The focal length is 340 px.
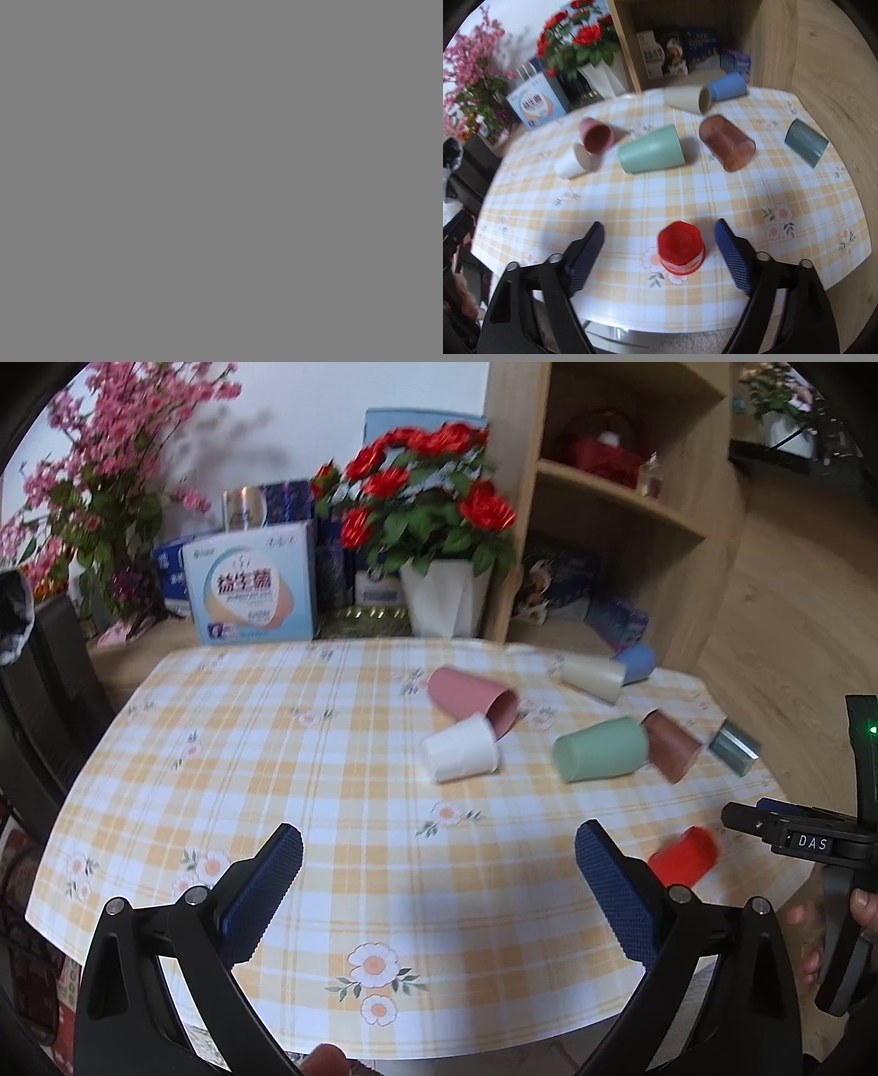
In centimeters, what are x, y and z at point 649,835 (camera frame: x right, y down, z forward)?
(24.9, 12.7, 32.2)

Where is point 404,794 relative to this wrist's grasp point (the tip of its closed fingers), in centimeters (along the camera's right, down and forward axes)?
(-3.3, 3.6, 21.6)

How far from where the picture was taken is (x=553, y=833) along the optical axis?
12.68 inches

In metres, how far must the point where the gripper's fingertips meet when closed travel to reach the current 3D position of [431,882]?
0.17

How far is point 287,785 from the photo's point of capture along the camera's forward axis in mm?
335

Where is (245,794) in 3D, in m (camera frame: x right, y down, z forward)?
(-0.205, 0.073, 0.317)

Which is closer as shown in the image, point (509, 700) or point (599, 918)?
point (599, 918)

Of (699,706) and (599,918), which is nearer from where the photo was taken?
(599,918)

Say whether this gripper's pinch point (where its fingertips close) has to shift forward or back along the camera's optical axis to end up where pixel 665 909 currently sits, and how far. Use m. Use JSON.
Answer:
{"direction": "back", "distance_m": 0.071}

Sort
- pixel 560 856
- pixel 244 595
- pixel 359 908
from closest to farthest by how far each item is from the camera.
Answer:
pixel 359 908 < pixel 560 856 < pixel 244 595

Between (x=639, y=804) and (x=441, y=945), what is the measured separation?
288mm

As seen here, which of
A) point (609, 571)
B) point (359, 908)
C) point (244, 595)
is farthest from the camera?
point (609, 571)

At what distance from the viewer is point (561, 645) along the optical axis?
28.79 inches

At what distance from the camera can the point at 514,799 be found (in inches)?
13.89

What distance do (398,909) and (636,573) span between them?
0.91 metres

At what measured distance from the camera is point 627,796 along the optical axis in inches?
14.45

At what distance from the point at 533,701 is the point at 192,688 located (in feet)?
1.80

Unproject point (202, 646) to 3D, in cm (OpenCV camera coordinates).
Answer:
(-47.2, -16.0, 55.0)

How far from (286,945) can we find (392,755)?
236 mm

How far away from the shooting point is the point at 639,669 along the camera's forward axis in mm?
558

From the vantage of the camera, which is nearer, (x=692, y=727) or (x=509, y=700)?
(x=509, y=700)

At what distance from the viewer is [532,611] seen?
2.548 feet

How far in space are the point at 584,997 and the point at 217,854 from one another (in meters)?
0.35

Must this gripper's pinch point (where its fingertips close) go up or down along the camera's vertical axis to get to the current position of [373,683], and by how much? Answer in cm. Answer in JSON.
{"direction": "up", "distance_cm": 9.8}

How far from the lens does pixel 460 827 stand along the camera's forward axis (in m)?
0.32

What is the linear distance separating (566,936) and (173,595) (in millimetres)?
1114

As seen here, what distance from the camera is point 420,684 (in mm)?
498
